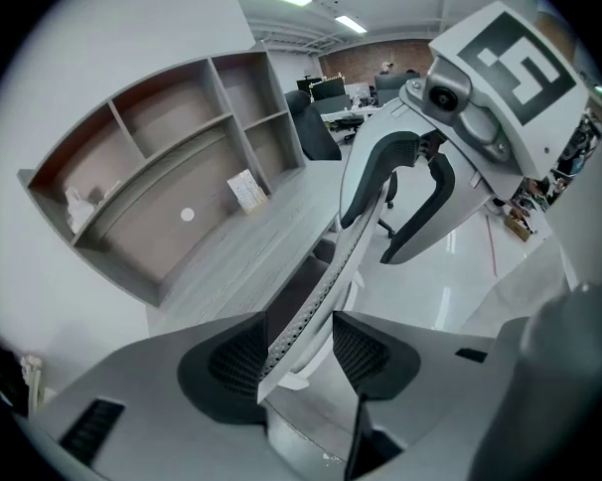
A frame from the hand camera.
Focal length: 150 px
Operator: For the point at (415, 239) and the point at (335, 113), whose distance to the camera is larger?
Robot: The point at (335, 113).
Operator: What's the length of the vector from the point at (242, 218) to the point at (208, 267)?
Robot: Approx. 9 inches.
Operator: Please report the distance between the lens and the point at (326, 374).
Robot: Approx. 24 inches.
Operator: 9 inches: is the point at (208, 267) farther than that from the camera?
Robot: Yes.
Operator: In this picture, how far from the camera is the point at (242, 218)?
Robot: Approx. 22 inches.
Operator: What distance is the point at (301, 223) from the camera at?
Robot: Approx. 17 inches.
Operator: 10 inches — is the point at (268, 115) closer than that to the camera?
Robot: No.
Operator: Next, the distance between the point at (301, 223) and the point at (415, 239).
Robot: Approx. 14 inches.
